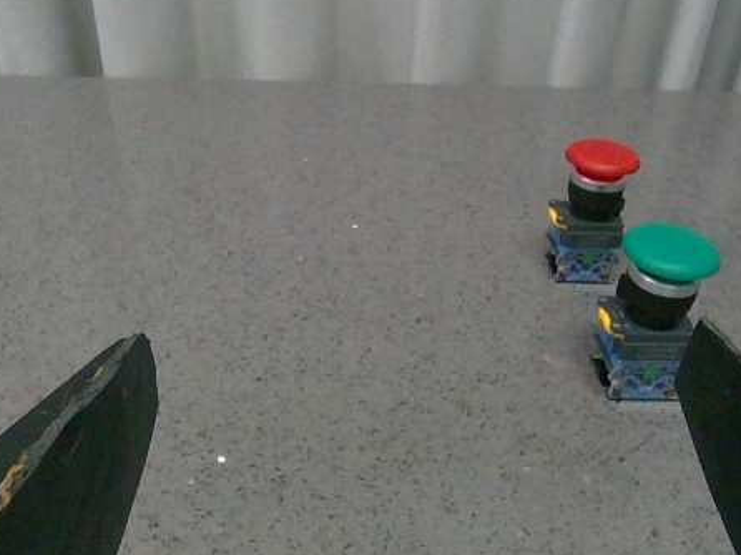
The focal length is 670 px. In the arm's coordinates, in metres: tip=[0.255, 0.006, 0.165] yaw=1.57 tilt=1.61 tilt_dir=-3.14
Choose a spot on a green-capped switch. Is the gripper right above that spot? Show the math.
Green-capped switch: at (670, 251)
Spot straight below the gripper: below the picture
Offset right in the picture ≈ 0.122 m
Offset up in the picture ≈ 0.148 m
Picture right, in the arm's axes = (cos(yaw), sin(yaw)) = (cos(1.57), sin(1.57)) = (0.001, 1.000)
Picture up, in the arm's axes = (-sin(yaw), cos(yaw)) = (-1.000, 0.001)
Move = offset right · picture right + offset up · picture up = 0.122 · (0.001, 1.000) + 0.148 · (-1.000, 0.001) = (-0.148, 0.122) m
Target = tip + move = (0.255, 0.006) + (-0.148, 0.122) = (0.107, 0.128) m
Length of the move = √((-0.148)² + 0.122²) = 0.192 m
Lined up (within 0.02 m)? 0.192 ≥ 0.02, so no
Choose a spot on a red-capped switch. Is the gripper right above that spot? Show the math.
Red-capped switch: at (602, 158)
Spot straight below the gripper: below the picture
Offset right in the picture ≈ 0.126 m
Offset up in the picture ≈ 0.242 m
Picture right, in the arm's axes = (cos(yaw), sin(yaw)) = (cos(1.57), sin(1.57)) = (0.001, 1.000)
Picture up, in the arm's axes = (-sin(yaw), cos(yaw)) = (-1.000, 0.001)
Move = offset right · picture right + offset up · picture up = 0.126 · (0.001, 1.000) + 0.242 · (-1.000, 0.001) = (-0.242, 0.126) m
Target = tip + move = (0.255, 0.006) + (-0.242, 0.126) = (0.013, 0.132) m
Length of the move = √((-0.242)² + 0.126²) = 0.273 m
Lined up (within 0.02 m)? 0.273 ≥ 0.02, so no
